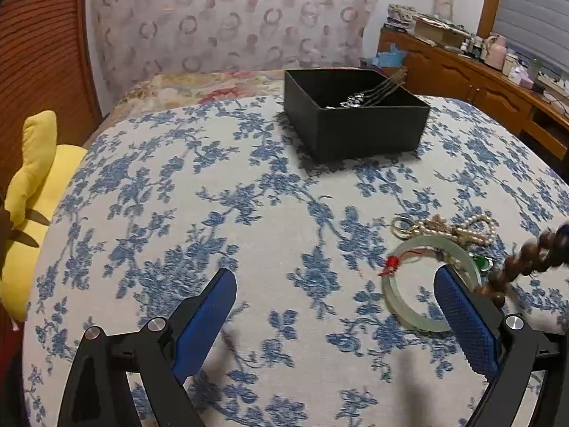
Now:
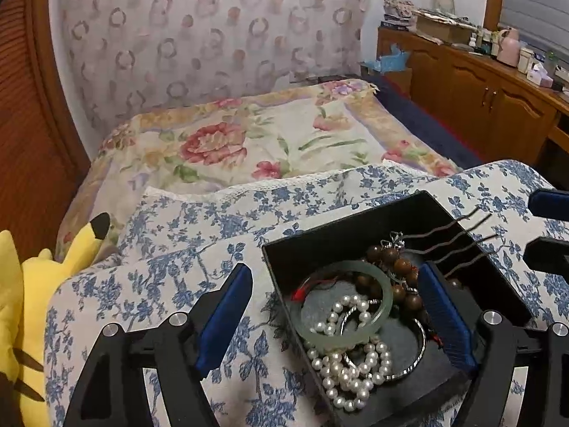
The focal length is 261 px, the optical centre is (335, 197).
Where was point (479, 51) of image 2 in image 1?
[469, 54]
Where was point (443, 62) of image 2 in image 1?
[435, 61]
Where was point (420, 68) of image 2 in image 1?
[414, 66]
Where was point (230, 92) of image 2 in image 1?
[240, 70]
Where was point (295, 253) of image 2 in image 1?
[300, 81]
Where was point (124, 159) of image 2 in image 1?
[145, 105]
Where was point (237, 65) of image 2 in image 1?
[249, 48]
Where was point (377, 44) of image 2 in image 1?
[378, 44]
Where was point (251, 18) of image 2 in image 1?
[267, 7]
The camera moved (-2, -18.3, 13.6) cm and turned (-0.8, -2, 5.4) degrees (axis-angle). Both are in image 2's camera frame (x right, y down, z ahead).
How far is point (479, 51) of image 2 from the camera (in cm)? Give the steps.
In image 1: (469, 54)
Lens distortion: too large to triangulate
Depth ≈ 130.7 cm
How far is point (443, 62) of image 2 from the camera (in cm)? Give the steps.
In image 1: (435, 61)
Lens distortion: too large to triangulate
Depth ≈ 137.5 cm
